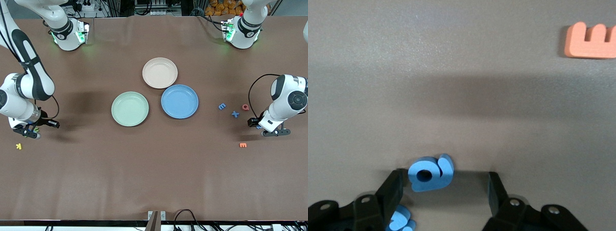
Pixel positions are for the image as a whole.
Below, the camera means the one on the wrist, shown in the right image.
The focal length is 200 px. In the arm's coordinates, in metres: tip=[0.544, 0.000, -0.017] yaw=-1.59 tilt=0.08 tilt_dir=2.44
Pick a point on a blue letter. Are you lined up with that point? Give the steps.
Blue letter: at (431, 171)
Spot straight below the gripper: (444, 185)
Error right in the image ≈ -0.006 m
Error up in the image ≈ 0.021 m
Image right, in the arm's axes = (cos(yaw), sin(yaw)) = (cos(-1.59), sin(-1.59)) = (-0.019, -1.000)
Image up, in the arm's axes = (-sin(yaw), cos(yaw)) = (1.000, -0.019)
Move = error right × image right + error up × image up = -0.006 × (-0.019, -1.000) + 0.021 × (1.000, -0.019) = (0.021, 0.006) m
New position = tip + move = (0.544, 0.000) + (0.021, 0.006) = (0.565, 0.006) m
Distance to move = √(0.021² + 0.006²) = 0.022 m
Lined up (within 0.02 m)? 0.022 ≥ 0.02, so no
